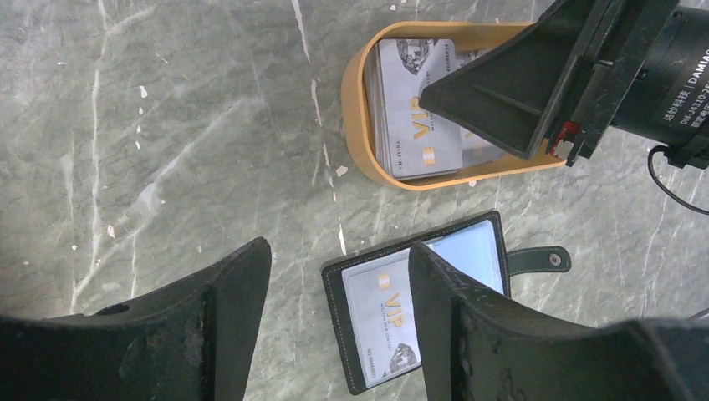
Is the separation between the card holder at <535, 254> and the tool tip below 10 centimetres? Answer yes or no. no
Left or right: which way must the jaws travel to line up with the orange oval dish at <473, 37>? right
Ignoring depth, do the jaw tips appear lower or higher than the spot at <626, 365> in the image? higher
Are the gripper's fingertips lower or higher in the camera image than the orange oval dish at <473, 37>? lower
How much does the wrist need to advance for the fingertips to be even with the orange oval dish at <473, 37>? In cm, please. about 16.1 centimetres
